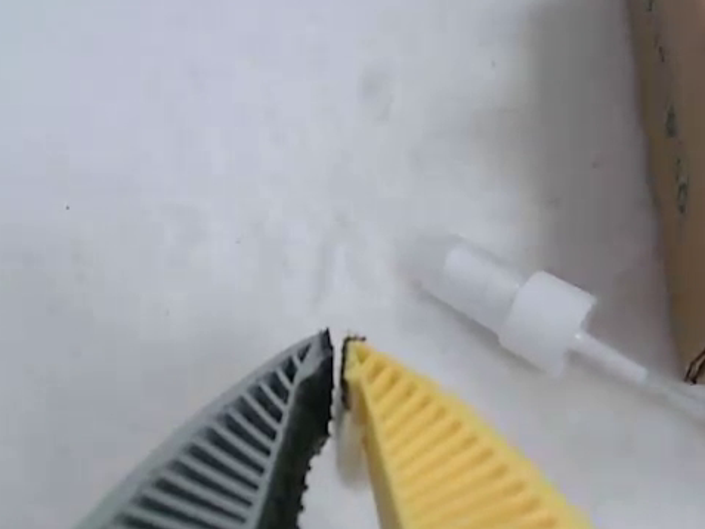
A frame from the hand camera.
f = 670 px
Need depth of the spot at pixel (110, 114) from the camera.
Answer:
9.3in
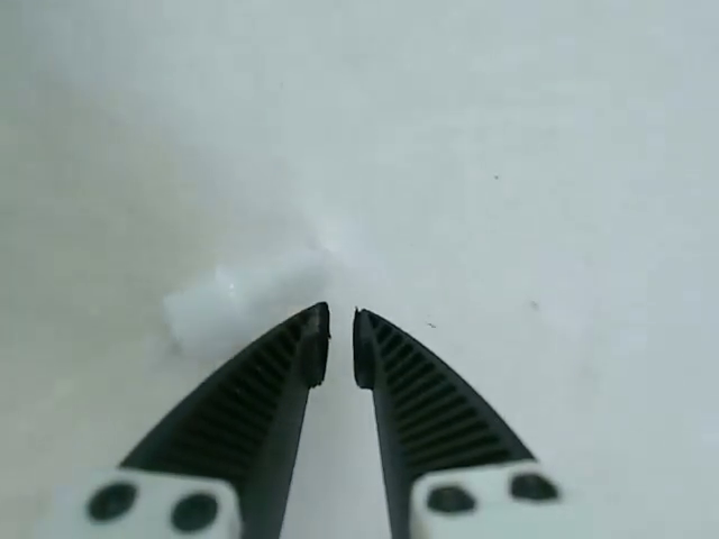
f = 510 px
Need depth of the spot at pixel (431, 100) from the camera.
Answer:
5.4in
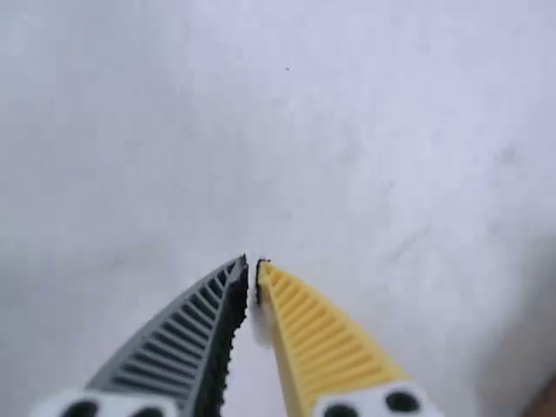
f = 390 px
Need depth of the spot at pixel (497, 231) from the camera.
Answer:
6.7in
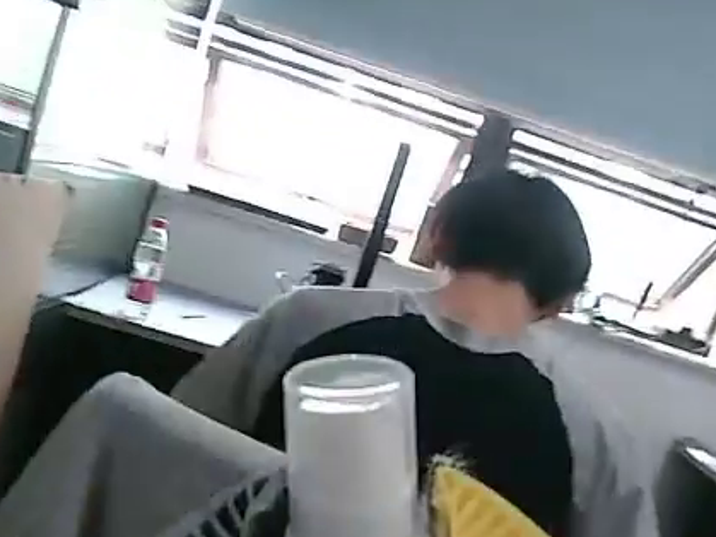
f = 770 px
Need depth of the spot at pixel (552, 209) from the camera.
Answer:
33.7in
